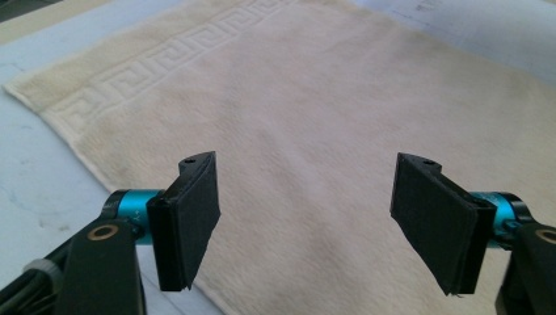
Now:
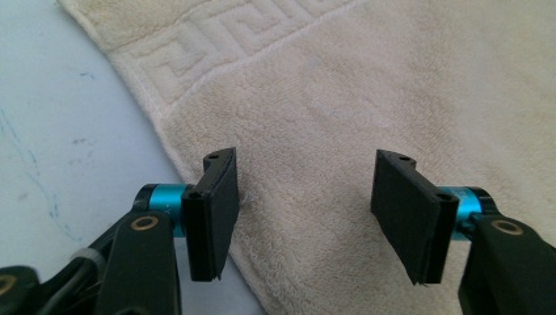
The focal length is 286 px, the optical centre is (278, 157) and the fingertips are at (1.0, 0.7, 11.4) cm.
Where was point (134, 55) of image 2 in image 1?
[55, 111]
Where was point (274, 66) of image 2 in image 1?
[141, 102]
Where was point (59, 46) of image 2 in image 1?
[6, 114]
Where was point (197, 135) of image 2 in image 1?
[95, 145]
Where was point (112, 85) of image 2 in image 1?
[42, 130]
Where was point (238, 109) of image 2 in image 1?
[118, 128]
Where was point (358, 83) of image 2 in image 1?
[191, 102]
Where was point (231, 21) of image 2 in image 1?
[116, 82]
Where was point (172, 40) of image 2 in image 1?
[79, 98]
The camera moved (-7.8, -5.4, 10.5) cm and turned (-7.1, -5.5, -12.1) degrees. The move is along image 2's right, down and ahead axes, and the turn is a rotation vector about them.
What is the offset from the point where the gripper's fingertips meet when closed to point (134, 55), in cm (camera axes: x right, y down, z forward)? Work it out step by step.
Match in image 1: (55, 111)
Lens distortion: small, but the point shifts too little to triangulate reliably
Depth ≈ 13.8 cm
Right of the camera = (x − centre x) × depth / focal length = (134 − 278) × 13.8 / 286 = -6.9 cm
Down from the camera = (y − centre y) × depth / focal length = (55 − 157) × 13.8 / 286 = -4.9 cm
From the fingertips = (right, down, depth) − fingertips = (-6.9, -4.9, 13.8) − (1.0, 0.7, 11.4) = (-7.9, -5.6, 2.4) cm
Between the fingers? no
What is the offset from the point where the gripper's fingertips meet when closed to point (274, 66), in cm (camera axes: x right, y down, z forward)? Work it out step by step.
Match in image 1: (141, 102)
Lens distortion: small
Without the rotation = (141, 102) rotated by (7.1, 5.5, 12.1) degrees = (187, 42)
Parallax in x = 187 − 274 = -87 px
Pixels from centre = 187 − 278 = -91 px
Depth = (focal length × move right − pixels from centre × move ahead) / parallax = (286 × (-7.8) − (-91) × 10.5) / (-87) = (-2230.8 − (-955.5)) / (-87) = -1275.3 / (-87) = 14.7 cm
Right of the camera = (x − centre x) × depth / focal length = (274 − 278) × 14.7 / 286 = -0.2 cm
Down from the camera = (y − centre y) × depth / focal length = (66 − 157) × 14.7 / 286 = -4.7 cm
From the fingertips = (right, down, depth) − fingertips = (-0.2, -4.7, 14.7) − (1.0, 0.7, 11.4) = (-1.2, -5.4, 3.3) cm
Between the fingers? no
